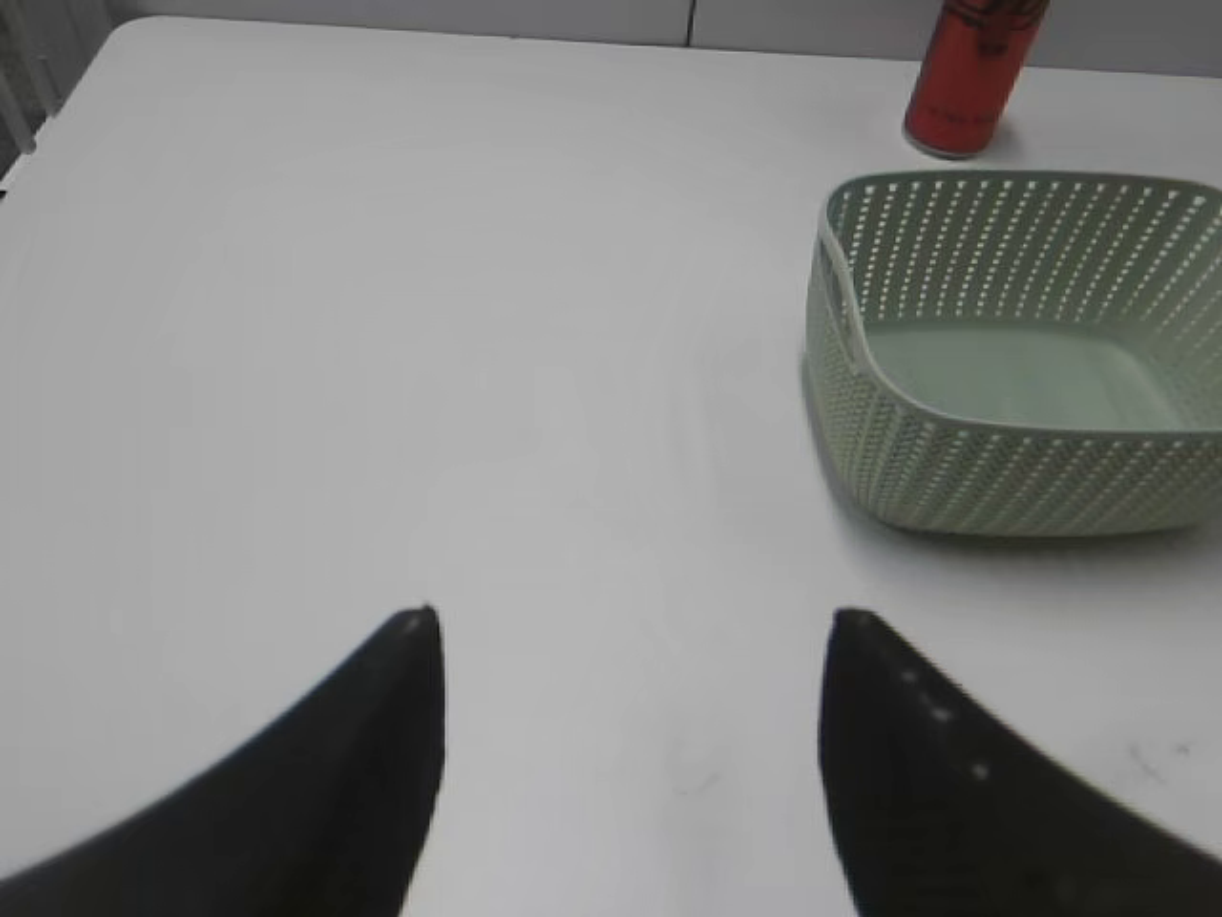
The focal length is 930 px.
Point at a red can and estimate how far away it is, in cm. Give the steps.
Position in the image: (970, 73)
Edges: (926, 55), (1013, 85)
Apparent size = √((1013 − 926)² + (85 − 55)²) = 92 px
Physical size ≈ 5.4 cm
Distance from the camera = focal length × physical size ÷ apparent size = 930 × 5.4 ÷ 92 = 54.6 cm
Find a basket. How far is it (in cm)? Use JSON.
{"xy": [1012, 383], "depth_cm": 46.4}
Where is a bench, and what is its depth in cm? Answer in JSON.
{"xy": [382, 287], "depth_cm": 49.9}
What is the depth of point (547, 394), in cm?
45.3
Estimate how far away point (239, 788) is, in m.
0.077
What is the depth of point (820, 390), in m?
0.396
